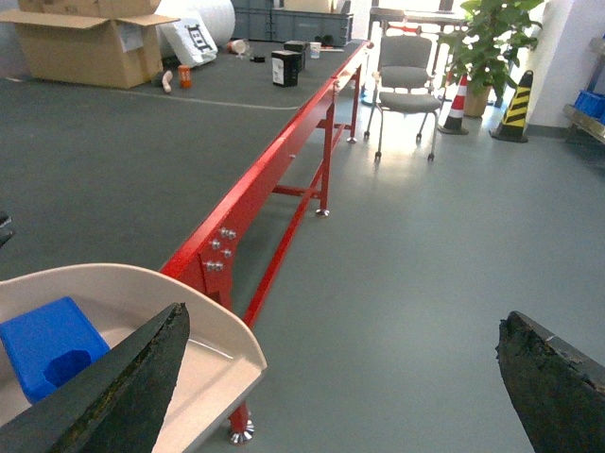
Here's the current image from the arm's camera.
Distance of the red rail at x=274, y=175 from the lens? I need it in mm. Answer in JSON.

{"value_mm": 1012}

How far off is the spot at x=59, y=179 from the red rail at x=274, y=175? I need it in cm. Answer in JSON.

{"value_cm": 50.0}

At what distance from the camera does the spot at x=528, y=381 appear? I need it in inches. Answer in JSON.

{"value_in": 3.4}

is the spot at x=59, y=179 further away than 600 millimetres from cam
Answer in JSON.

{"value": true}

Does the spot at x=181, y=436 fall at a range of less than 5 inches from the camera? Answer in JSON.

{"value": false}

